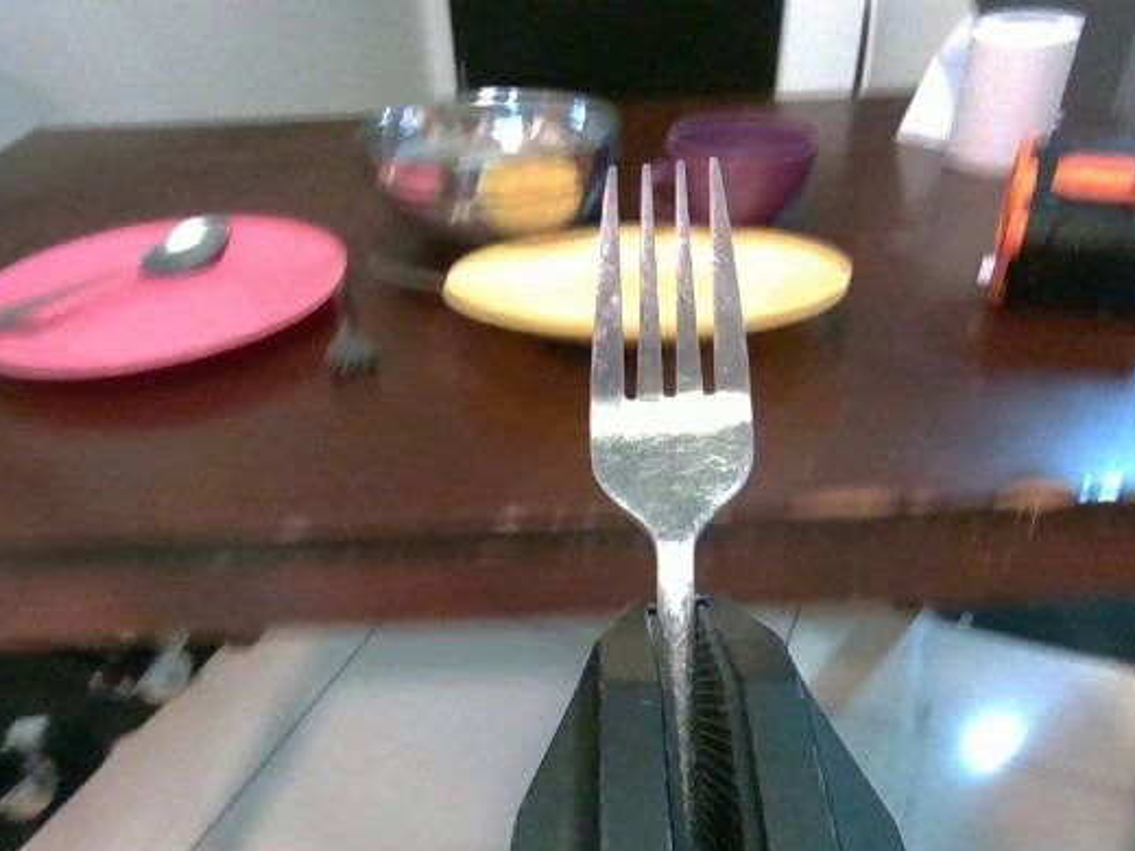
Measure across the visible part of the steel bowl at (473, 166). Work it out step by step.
Real size: about 15.0 cm
Edges: (376, 182), (615, 144)
Size in pixels = sqrt((615 - 376)^2 + (182 - 144)^2) = 242 px
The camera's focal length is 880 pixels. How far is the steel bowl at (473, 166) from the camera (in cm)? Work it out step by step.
Distance = focal length * real size / size in pixels = 880 * 15.0 / 242 = 54.5 cm
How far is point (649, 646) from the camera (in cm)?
9.4
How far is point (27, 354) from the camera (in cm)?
47.1
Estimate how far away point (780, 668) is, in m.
0.088
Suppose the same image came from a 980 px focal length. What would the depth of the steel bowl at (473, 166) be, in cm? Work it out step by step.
Distance = focal length * real size / size in pixels = 980 * 15.0 / 242 = 60.7 cm
